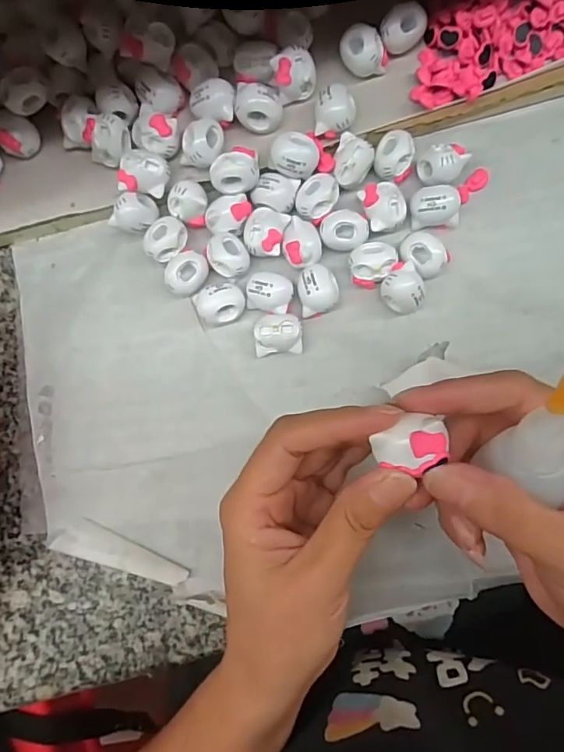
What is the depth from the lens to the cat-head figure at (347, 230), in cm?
27.1
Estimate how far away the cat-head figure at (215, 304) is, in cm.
27.1
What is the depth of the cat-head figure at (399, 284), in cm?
26.4
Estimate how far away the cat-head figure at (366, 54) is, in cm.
27.1
